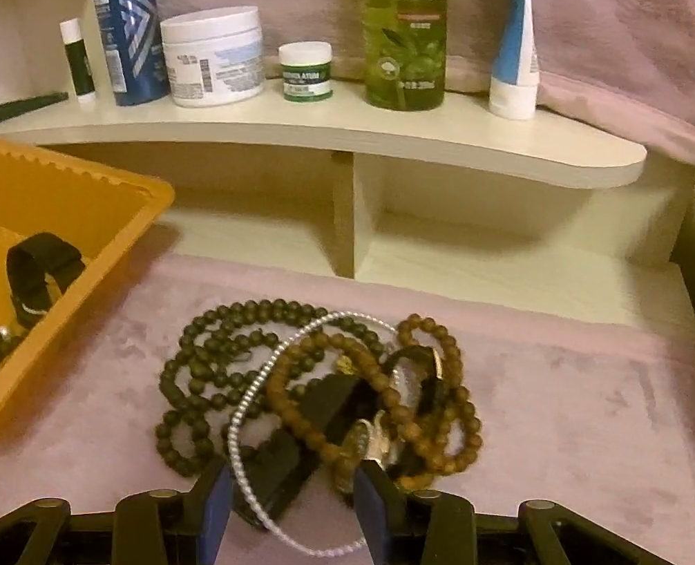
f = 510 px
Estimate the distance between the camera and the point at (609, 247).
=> Approximately 349 mm.
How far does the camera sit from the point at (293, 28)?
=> Approximately 313 mm.
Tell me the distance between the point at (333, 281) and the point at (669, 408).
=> Approximately 209 mm.
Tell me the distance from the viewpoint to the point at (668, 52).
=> Approximately 243 mm.
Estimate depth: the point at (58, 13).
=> Approximately 351 mm.
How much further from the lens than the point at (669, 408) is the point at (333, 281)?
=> Approximately 82 mm.
